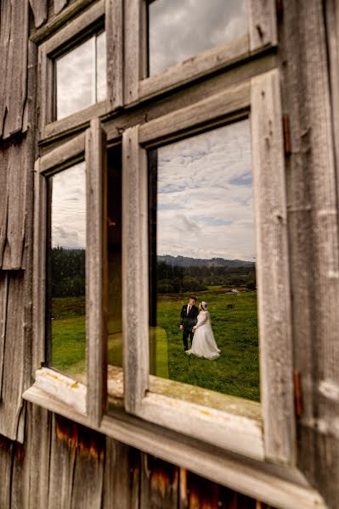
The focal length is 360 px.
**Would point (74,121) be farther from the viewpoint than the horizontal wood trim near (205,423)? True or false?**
True

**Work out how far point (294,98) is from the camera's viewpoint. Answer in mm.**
819 mm

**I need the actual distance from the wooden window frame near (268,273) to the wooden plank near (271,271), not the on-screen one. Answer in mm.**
8 mm

